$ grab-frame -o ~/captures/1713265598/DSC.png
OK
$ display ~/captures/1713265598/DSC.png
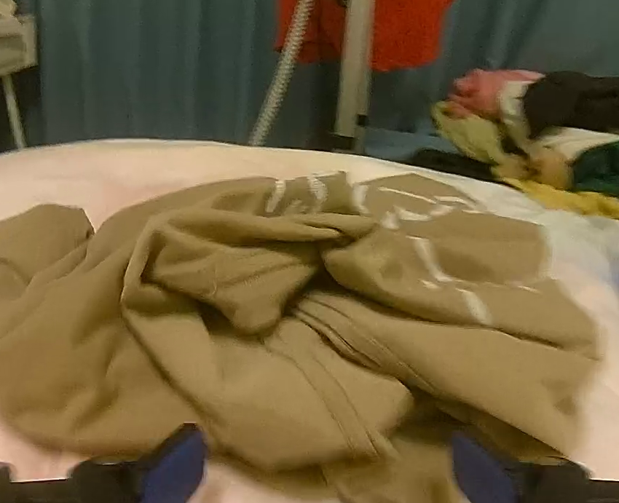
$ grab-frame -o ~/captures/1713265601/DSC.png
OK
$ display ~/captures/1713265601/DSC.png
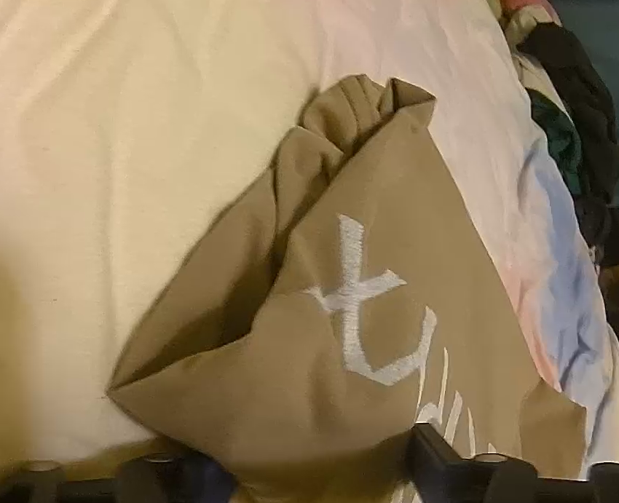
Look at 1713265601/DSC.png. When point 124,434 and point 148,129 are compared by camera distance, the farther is point 148,129.
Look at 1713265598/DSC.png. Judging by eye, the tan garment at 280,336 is seven inches from the camera.
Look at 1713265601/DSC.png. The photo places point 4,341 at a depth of four inches.
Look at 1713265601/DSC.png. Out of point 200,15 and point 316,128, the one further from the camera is point 316,128.
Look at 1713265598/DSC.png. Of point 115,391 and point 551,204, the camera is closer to point 115,391.
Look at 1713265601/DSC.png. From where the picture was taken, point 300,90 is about nine inches away.
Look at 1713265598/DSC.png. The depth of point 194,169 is eighteen inches.
